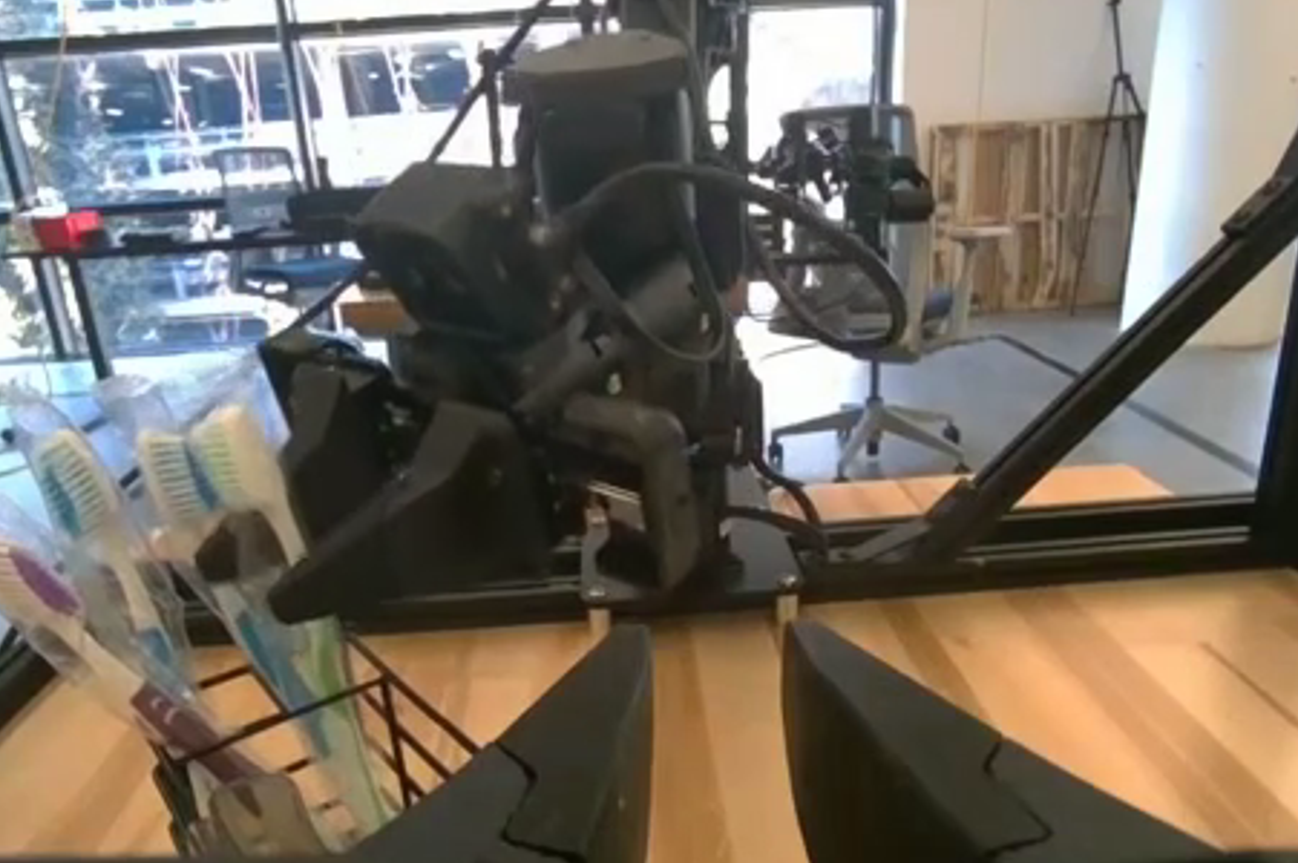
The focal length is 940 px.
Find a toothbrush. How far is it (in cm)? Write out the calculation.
Pixel: (79, 490)
Opposite edges: (45, 437), (189, 676)
Span in the image = sqrt((189 - 45)^2 + (676 - 437)^2) = 279 px
Real span ≈ 8.2 cm
Distance from the camera = focal length * real span / span in the image = 940 * 8.2 / 279 = 27.6 cm
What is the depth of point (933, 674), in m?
0.468
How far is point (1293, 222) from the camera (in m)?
0.480
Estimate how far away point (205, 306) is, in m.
3.738
